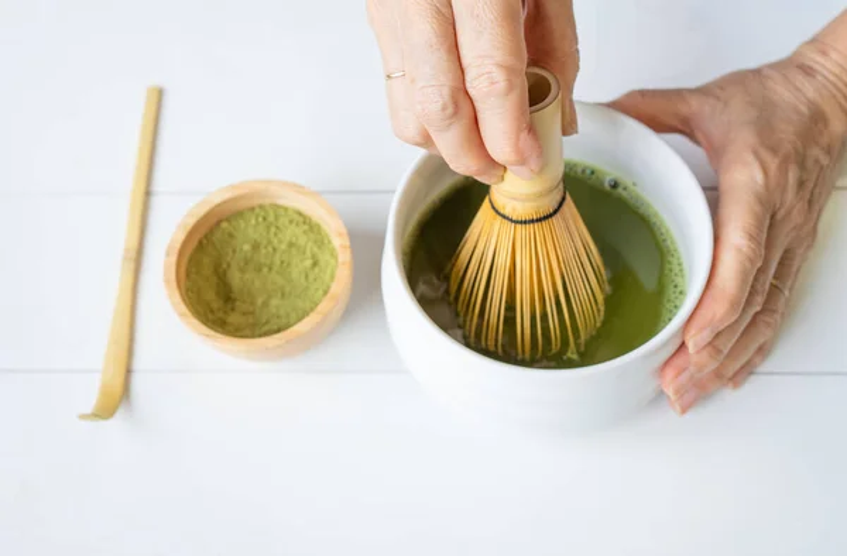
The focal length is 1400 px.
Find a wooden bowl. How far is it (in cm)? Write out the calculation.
Position in the image: (240, 203)
Opposite edges: (194, 206), (331, 329)
Size in the image = sqrt((331 - 194)^2 + (329 - 206)^2) = 184 px
True size ≈ 8.5 cm
Depth = focal length * true size / size in the image = 1400 * 8.5 / 184 = 64.7 cm
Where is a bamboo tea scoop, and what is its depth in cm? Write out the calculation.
Position in the image: (127, 273)
Opposite edges: (102, 419), (153, 86)
Size in the image = sqrt((153 - 102)^2 + (419 - 86)^2) = 337 px
True size ≈ 16.2 cm
Depth = focal length * true size / size in the image = 1400 * 16.2 / 337 = 67.3 cm
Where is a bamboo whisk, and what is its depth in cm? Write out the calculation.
Position in the image: (531, 254)
Opposite edges: (523, 359), (542, 71)
Size in the image = sqrt((542 - 523)^2 + (359 - 71)^2) = 289 px
True size ≈ 12.6 cm
Depth = focal length * true size / size in the image = 1400 * 12.6 / 289 = 61.0 cm
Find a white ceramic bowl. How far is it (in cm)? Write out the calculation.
Position in the image: (552, 385)
Opposite edges: (436, 397), (688, 168)
Size in the image = sqrt((688 - 436)^2 + (397 - 168)^2) = 341 px
True size ≈ 14.4 cm
Depth = focal length * true size / size in the image = 1400 * 14.4 / 341 = 59.1 cm
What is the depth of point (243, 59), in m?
0.76
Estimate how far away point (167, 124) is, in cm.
73.9
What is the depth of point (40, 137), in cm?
73.9
